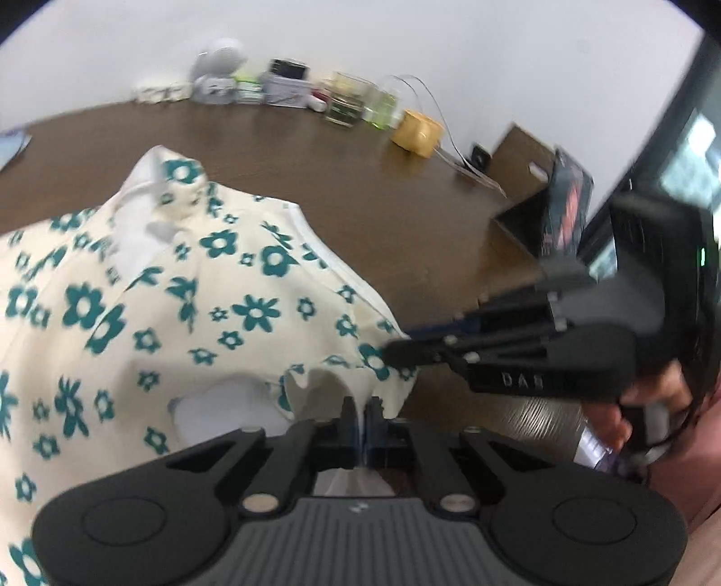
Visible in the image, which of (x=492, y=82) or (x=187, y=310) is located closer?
(x=187, y=310)

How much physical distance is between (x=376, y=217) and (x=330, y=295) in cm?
17.5

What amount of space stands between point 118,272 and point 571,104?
1.479 m

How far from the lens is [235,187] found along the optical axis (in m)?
0.301

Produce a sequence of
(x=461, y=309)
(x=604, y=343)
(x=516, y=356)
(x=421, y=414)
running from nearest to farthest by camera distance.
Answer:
(x=604, y=343)
(x=516, y=356)
(x=421, y=414)
(x=461, y=309)

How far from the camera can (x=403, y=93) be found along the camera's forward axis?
0.761 metres

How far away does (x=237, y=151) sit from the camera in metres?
0.358

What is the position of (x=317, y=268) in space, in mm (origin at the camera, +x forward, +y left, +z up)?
(247, 32, 42)

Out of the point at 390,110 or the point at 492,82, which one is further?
the point at 492,82

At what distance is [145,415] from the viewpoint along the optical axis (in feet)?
0.421

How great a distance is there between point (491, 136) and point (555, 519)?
1419 millimetres

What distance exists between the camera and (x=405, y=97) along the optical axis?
0.776 meters

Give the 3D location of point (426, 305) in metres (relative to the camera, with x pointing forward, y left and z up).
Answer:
(0.285, -0.057, 0.017)

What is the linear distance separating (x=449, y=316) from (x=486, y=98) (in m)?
1.104

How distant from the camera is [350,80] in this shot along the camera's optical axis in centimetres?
51.6

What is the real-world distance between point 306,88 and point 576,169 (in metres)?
0.549

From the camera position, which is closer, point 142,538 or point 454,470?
point 142,538

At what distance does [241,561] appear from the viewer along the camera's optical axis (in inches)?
1.67

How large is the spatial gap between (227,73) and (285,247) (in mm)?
484

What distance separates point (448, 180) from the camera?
0.590 metres

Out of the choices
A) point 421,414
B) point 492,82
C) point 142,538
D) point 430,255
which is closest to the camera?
point 142,538

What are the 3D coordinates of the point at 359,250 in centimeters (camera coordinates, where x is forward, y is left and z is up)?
(30.2, 0.1, 6.9)

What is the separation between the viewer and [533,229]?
494 mm
